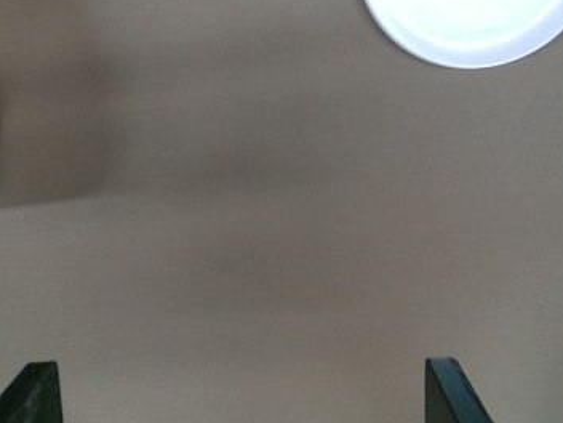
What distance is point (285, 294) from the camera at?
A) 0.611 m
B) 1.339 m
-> A
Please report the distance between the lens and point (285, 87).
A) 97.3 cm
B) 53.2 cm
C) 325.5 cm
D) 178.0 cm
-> B
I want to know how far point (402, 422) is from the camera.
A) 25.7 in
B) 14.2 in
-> A
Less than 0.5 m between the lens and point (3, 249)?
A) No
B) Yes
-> A
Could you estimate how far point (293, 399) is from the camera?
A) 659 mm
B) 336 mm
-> A
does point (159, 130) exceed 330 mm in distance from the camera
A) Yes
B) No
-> A
